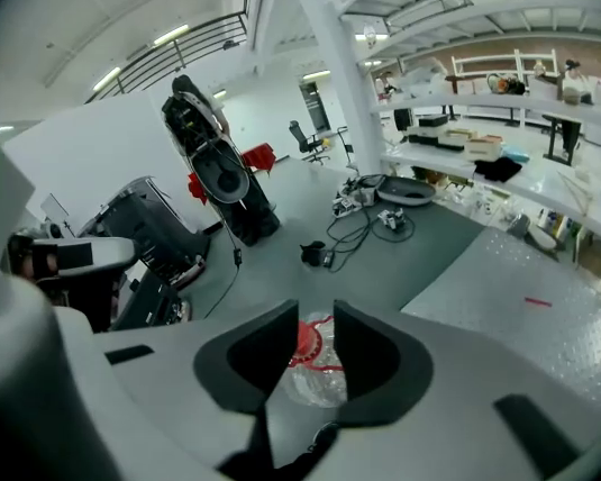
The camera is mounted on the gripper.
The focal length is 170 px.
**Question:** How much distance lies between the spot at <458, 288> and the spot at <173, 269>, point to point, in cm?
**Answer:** Approximately 205.6 cm

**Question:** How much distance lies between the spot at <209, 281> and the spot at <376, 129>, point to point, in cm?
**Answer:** Approximately 200.3 cm

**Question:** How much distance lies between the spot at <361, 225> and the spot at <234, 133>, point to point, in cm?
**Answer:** Approximately 439.5 cm

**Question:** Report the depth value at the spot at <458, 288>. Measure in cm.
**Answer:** Approximately 45.1 cm

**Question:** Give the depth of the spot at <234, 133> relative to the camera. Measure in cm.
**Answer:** Approximately 384.1 cm

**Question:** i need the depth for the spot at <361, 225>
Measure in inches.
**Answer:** Approximately 46.9 in

